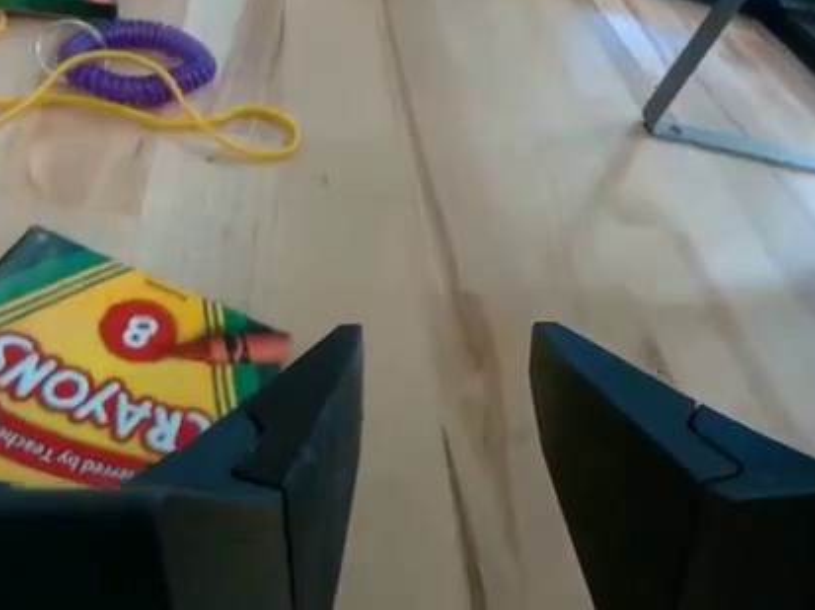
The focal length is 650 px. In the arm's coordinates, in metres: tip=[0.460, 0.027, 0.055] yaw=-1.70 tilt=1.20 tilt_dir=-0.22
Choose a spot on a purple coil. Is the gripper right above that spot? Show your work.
Purple coil: pixel (139, 89)
Spot straight below the gripper: (379, 532)
Error right in the picture ≈ -0.096 m
Error up in the picture ≈ 0.140 m
Picture right, in the arm's axes = (cos(yaw), sin(yaw)) = (cos(-1.70), sin(-1.70)) = (-0.129, -0.992)
Picture up, in the arm's axes = (-sin(yaw), cos(yaw)) = (0.992, -0.129)
Move = error right × picture right + error up × picture up = -0.096 × (-0.129, -0.992) + 0.140 × (0.992, -0.129) = (0.151, 0.077) m
Target = tip + move = (0.460, 0.027) + (0.151, 0.077) = (0.611, 0.104) m
Distance to move = √(0.151² + 0.077²) = 0.169 m
Lined up (within 0.02 m)? 0.169 ≥ 0.02, so no
